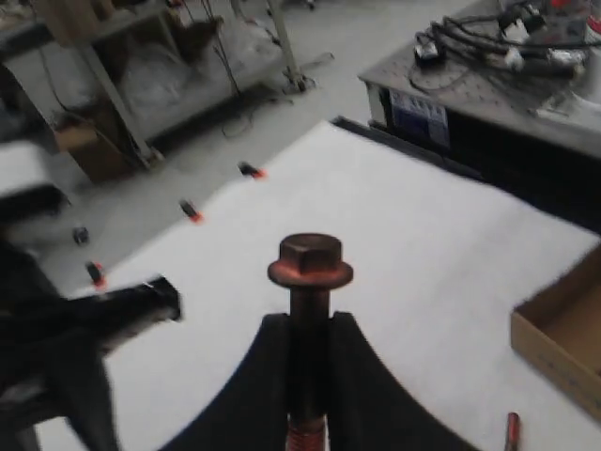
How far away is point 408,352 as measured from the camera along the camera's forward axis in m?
0.464

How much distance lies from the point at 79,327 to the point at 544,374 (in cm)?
38.5

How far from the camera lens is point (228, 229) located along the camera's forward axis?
0.680 metres

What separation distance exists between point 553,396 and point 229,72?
238.7 centimetres

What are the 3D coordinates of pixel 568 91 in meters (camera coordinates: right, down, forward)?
(0.345, -0.148, 0.609)

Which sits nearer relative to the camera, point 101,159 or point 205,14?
point 101,159

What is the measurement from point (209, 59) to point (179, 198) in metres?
0.892

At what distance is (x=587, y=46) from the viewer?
55.8cm

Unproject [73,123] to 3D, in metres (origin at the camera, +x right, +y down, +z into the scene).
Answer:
(-1.213, -0.425, 2.433)

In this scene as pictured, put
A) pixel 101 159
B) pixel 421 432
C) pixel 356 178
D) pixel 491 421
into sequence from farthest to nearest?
1. pixel 101 159
2. pixel 356 178
3. pixel 491 421
4. pixel 421 432

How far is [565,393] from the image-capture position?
0.400 metres

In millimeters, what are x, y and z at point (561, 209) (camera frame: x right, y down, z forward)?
(320, 7, 581)

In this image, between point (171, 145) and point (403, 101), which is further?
point (171, 145)

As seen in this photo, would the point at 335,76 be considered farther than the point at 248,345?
Yes

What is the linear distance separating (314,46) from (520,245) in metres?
2.803

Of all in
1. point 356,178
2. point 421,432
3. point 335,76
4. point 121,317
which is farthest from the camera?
point 335,76

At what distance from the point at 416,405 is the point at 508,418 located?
386mm

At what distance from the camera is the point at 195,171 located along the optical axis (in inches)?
90.63

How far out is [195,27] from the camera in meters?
2.771

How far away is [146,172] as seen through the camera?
2414 mm

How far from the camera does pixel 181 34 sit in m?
2.789

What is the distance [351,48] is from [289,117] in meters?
0.787

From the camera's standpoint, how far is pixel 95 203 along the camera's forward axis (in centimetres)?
230.0
